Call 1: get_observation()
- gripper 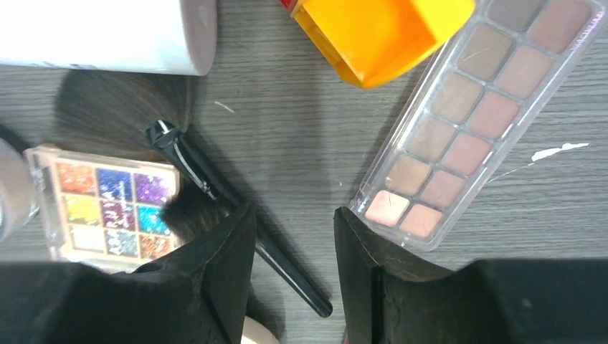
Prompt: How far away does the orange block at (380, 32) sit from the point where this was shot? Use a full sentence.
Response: The distance from the camera to the orange block at (380, 32) comes out to 8.1 cm.

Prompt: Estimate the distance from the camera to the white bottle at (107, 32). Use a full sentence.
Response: The z-distance from the camera to the white bottle at (107, 32) is 9.5 cm.

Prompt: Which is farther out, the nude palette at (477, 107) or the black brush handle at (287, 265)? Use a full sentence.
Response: Of the nude palette at (477, 107) and the black brush handle at (287, 265), the one sitting further away is the black brush handle.

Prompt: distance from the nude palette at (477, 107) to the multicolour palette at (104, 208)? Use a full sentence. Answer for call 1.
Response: The distance from the nude palette at (477, 107) to the multicolour palette at (104, 208) is 19.2 cm.

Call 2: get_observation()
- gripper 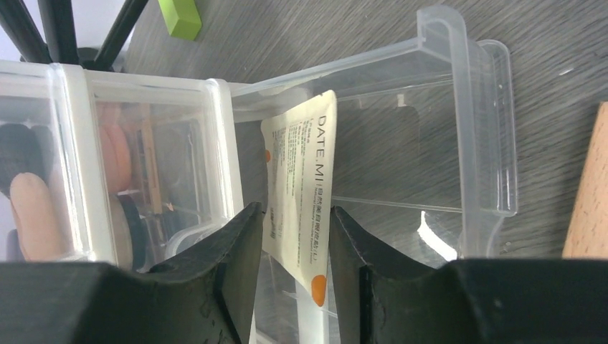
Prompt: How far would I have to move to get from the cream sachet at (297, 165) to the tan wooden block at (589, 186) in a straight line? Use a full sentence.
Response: The distance separating the cream sachet at (297, 165) and the tan wooden block at (589, 186) is roughly 11.5 cm.

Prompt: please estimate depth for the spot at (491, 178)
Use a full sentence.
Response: From the lens, the spot at (491, 178) is about 14.1 cm away.

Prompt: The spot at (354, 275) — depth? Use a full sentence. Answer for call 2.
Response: The camera depth at the spot at (354, 275) is 7.7 cm.

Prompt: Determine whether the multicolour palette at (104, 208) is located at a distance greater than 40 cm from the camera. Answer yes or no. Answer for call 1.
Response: no

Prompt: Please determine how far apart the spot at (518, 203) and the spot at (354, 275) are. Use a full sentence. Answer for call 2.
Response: A straight line from the spot at (518, 203) to the spot at (354, 275) would be 10.1 cm long.

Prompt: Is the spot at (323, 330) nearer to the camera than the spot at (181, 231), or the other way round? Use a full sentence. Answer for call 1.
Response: Between the spot at (181, 231) and the spot at (323, 330), the one closer to the camera is the spot at (181, 231).

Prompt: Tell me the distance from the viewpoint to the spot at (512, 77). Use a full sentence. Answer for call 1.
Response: The camera sees the spot at (512, 77) at a depth of 13.5 cm.

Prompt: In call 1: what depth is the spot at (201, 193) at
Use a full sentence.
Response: From where the picture was taken, the spot at (201, 193) is about 15.2 cm away.

